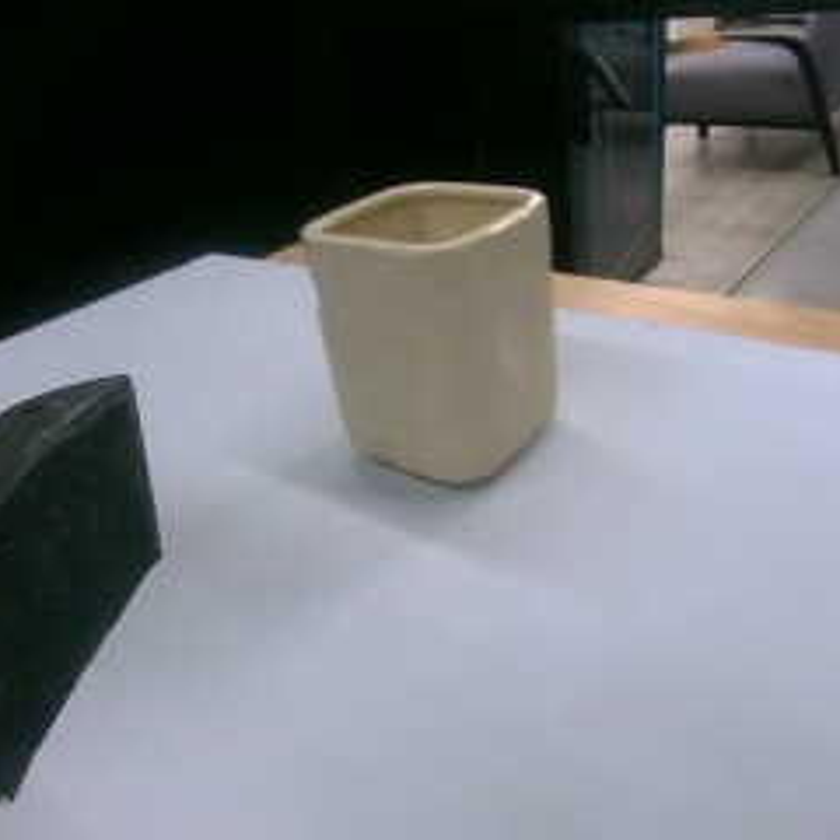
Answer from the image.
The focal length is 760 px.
For the cup, is its width over 4 centimetres? -> yes
Depth estimate for the cup, please. A rough figure will do. Write numbers in words. -> twenty-seven centimetres
